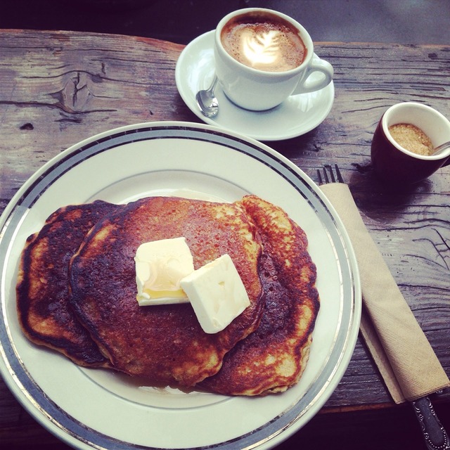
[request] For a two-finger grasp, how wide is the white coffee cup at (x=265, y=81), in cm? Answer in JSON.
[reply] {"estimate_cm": 8.9}
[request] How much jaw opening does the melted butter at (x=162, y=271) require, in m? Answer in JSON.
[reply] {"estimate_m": 0.037}
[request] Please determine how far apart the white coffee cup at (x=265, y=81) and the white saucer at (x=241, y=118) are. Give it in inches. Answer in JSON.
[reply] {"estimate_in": 1.9}
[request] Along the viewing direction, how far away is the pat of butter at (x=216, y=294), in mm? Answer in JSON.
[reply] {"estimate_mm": 440}
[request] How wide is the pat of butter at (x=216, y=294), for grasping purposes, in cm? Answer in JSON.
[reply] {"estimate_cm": 4.1}
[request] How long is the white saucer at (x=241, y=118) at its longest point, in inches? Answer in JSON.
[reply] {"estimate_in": 5.5}
